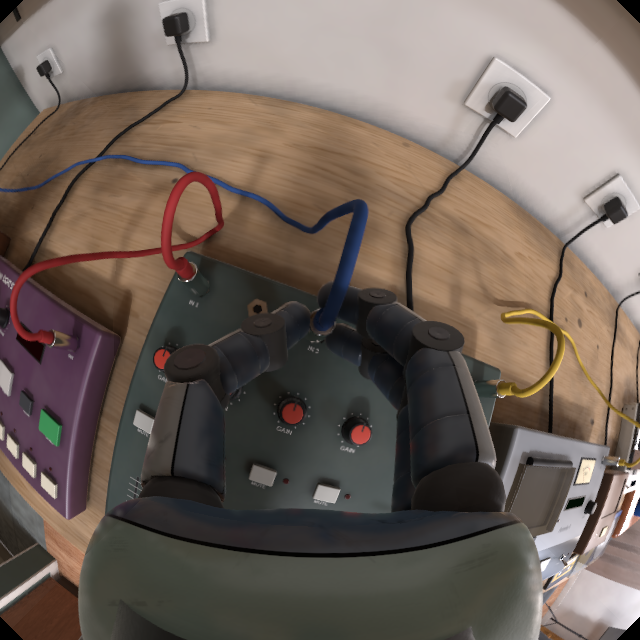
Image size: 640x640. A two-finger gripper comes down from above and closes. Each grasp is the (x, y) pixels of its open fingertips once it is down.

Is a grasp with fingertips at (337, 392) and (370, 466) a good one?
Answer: Yes

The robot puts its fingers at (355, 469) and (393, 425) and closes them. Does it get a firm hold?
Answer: No

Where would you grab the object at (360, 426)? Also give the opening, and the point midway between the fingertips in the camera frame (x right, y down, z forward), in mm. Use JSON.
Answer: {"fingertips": [[334, 453], [374, 408]], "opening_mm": 39, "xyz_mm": [23, 72, 159]}

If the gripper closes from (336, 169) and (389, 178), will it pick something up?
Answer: No

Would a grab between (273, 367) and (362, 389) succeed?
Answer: No

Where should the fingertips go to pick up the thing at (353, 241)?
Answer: [[308, 240], [374, 247]]

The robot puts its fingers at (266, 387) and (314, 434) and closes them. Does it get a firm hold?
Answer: Yes

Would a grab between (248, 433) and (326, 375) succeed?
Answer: No

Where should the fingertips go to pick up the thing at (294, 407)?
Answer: [[259, 411], [324, 409]]

